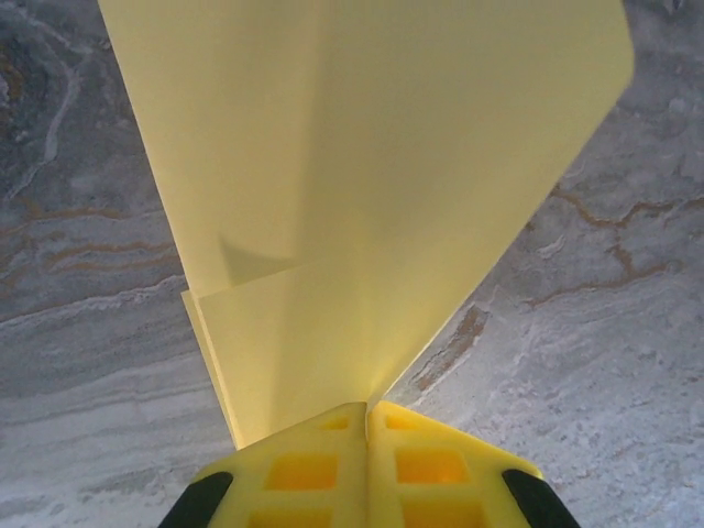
[request] wrist cam says up or down from the tool axis for the yellow paper at [353, 154]? Answer in a sentence.
[reply] In the camera picture, the jaws need to travel toward the yellow paper at [353, 154] by going up.
[request] How far forward until the jaws are level with the yellow paper at [353, 154]? Answer in a sentence.
[reply] Along the gripper's pointing direction, the yellow paper at [353, 154] lies ahead of the fingertips by 1.2 inches.
[request] From the jaws, how far left or right is the yellow paper at [353, 154]? Answer in a sentence.
[reply] I need to move sideways to line up with the yellow paper at [353, 154], and the move is 0.1 inches left.
